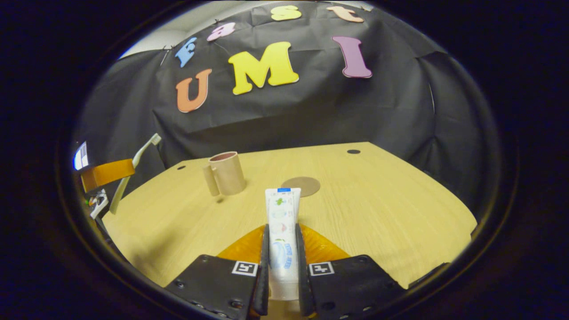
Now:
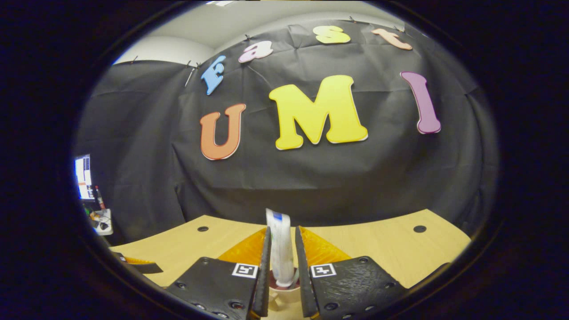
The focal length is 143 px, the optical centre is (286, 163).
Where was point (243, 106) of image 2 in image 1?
[210, 70]
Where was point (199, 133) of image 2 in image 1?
[175, 95]
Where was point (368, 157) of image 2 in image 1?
[299, 93]
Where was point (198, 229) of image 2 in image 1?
[177, 169]
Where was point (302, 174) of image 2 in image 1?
[251, 109]
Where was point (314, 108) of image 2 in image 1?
[259, 64]
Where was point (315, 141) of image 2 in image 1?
[260, 85]
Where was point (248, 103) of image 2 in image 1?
[213, 68]
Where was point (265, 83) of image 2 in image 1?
[226, 53]
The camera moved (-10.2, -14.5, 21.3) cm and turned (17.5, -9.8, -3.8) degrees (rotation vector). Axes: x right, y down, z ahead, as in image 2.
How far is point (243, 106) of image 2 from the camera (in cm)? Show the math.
Match in image 1: (210, 70)
Lens distortion: too large to triangulate
Estimated depth ≈ 64.1 cm
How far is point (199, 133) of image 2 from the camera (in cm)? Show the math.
Match in image 1: (175, 95)
Lens distortion: too large to triangulate
Estimated depth ≈ 76.0 cm
